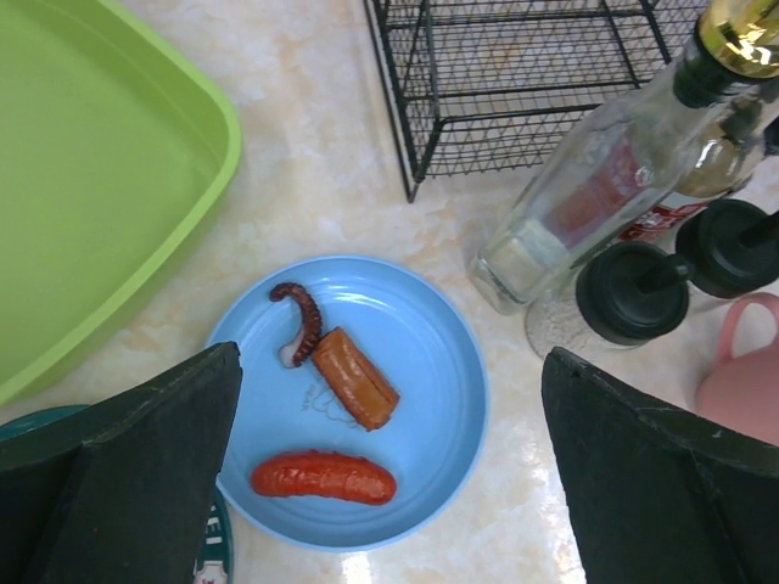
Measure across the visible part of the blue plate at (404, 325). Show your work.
True span ≈ 19.8 cm
Edges: (341, 255), (359, 549)
Apparent span = √((359 − 341)² + (549 − 255)²) = 295 px
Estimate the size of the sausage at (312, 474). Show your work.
True span ≈ 9.1 cm
Edges: (255, 470), (396, 482)
Apparent span = √((396 − 255)² + (482 − 470)²) = 142 px
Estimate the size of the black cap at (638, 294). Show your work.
True span ≈ 6.5 cm
Edges: (575, 288), (688, 299)
Apparent span = √((688 − 575)² + (299 − 288)²) = 114 px
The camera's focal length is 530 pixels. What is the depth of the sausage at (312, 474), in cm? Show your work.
Depth = focal length × true span / apparent span = 530 × 9.1 / 142 = 34.0 cm
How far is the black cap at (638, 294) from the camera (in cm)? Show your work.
Depth = focal length × true span / apparent span = 530 × 6.5 / 114 = 30.2 cm
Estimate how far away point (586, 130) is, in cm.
24.6
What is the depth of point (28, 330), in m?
0.37
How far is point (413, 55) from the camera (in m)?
0.48
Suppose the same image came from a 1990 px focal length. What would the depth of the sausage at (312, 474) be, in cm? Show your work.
Depth = focal length × true span / apparent span = 1990 × 9.1 / 142 = 127.5 cm
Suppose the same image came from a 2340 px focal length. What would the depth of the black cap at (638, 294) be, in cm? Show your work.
Depth = focal length × true span / apparent span = 2340 × 6.5 / 114 = 133.4 cm
